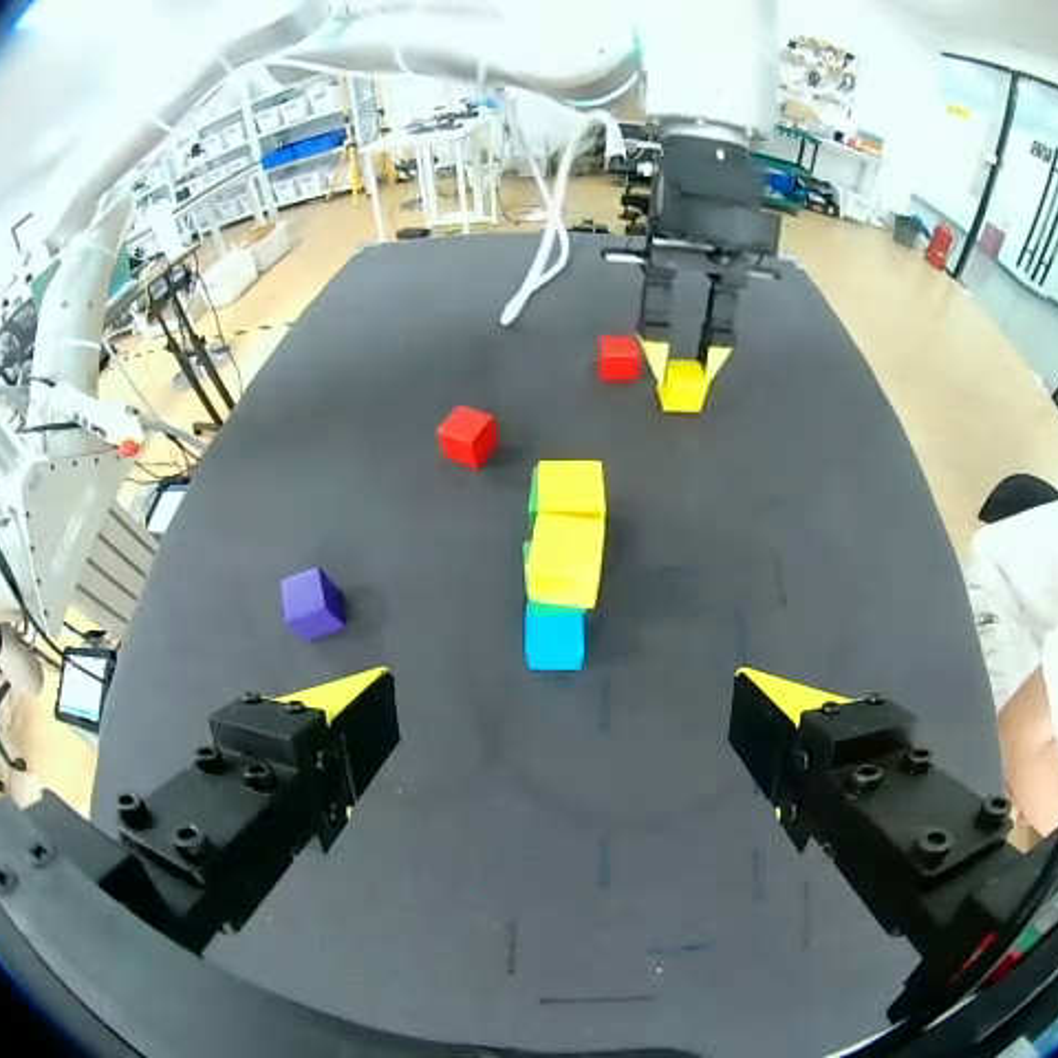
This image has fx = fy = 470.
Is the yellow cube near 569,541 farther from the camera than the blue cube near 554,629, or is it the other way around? The farther one is the blue cube.
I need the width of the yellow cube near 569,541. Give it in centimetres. 3.0 centimetres or so.
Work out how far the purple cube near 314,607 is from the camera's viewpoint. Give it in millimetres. Estimated at 233 millimetres.
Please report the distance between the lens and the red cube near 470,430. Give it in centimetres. 31.6 centimetres from the camera.
